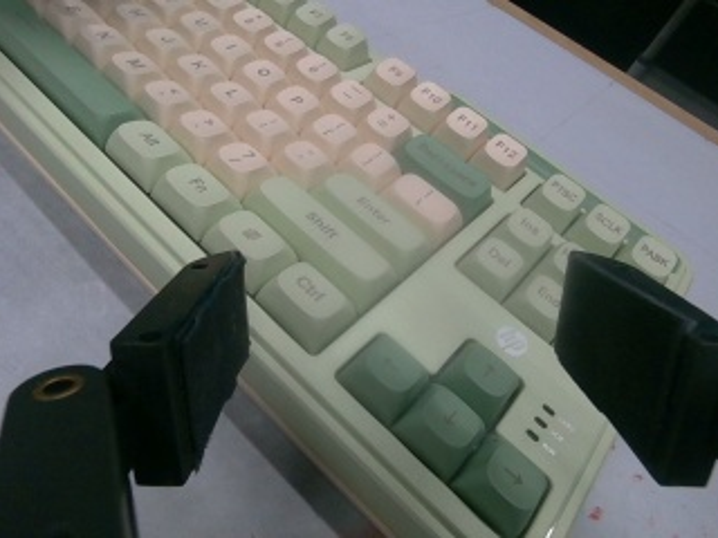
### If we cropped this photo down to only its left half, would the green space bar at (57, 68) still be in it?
yes

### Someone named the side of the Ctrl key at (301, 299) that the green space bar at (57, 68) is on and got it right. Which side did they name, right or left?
left

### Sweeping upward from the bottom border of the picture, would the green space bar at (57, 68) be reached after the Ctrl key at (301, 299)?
yes

